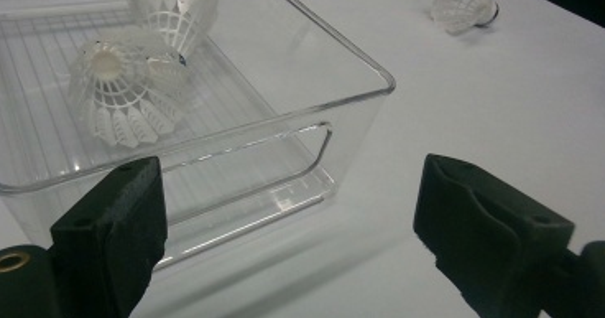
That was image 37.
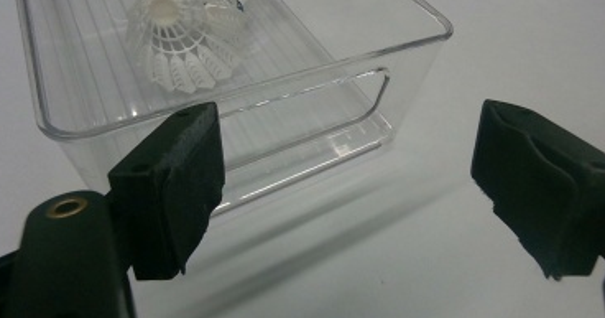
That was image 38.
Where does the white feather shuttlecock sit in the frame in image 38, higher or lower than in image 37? higher
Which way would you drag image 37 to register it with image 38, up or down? up
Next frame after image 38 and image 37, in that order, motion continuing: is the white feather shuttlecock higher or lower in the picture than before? lower
